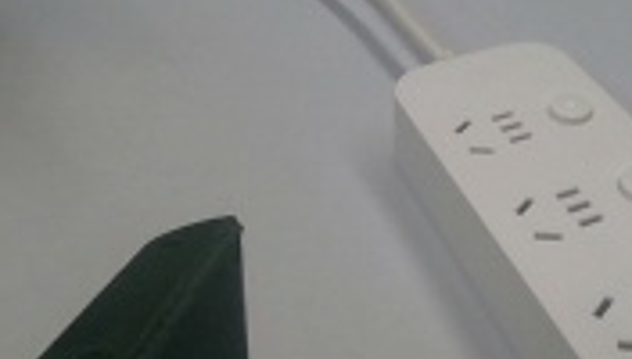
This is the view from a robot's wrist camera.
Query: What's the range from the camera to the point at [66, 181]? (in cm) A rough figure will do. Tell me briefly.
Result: The camera is 30 cm from the point at [66, 181].
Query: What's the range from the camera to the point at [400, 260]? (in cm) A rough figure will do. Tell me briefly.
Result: The camera is 26 cm from the point at [400, 260].
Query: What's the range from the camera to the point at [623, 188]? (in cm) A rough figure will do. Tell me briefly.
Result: The camera is 22 cm from the point at [623, 188].
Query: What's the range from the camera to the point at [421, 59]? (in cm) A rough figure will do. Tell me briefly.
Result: The camera is 35 cm from the point at [421, 59].
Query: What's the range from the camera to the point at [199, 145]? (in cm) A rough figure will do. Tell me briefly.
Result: The camera is 31 cm from the point at [199, 145].
